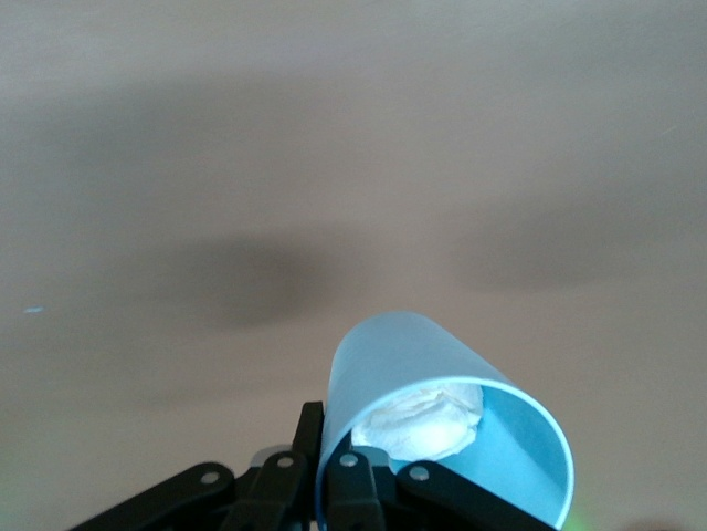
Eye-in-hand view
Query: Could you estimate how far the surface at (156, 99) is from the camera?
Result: ~255 millimetres.
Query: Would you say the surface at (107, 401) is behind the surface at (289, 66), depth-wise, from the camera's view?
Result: Yes.
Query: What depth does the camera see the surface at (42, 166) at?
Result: ~267 millimetres.
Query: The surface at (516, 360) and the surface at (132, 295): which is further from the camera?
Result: The surface at (516, 360).
